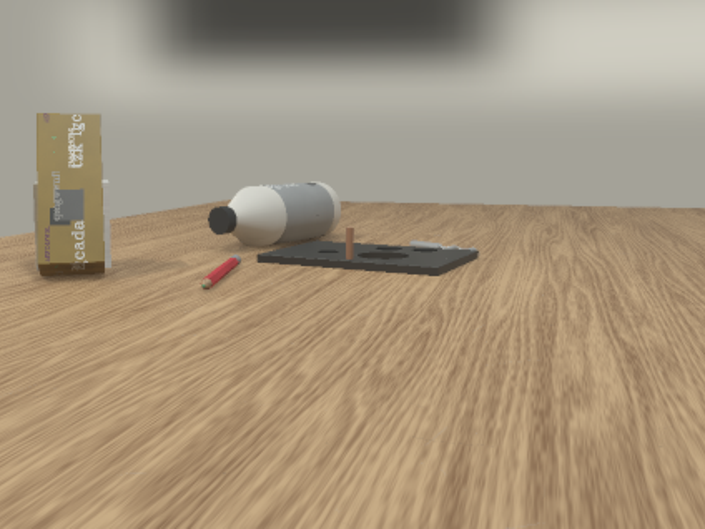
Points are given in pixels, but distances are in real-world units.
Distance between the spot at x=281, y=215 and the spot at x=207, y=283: 27.3cm
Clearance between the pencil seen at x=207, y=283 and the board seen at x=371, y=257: 2.4cm
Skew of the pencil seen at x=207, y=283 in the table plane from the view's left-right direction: 88 deg
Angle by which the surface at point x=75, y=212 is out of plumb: 24 deg
